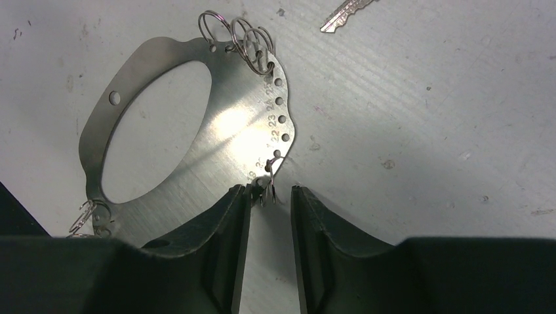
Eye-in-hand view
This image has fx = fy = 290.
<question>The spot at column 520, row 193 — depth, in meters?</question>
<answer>0.122 meters from the camera.</answer>
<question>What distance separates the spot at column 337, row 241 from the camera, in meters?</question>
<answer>0.076 meters, roughly.</answer>
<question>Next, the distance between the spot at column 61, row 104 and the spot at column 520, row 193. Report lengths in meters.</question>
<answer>Straight line: 0.273 meters.</answer>
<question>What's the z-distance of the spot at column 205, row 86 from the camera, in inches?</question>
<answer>Around 6.4 inches.</answer>
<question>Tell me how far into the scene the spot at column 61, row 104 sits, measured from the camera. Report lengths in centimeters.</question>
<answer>19.8 centimeters.</answer>
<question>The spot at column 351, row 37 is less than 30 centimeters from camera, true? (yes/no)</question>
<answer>Yes.</answer>
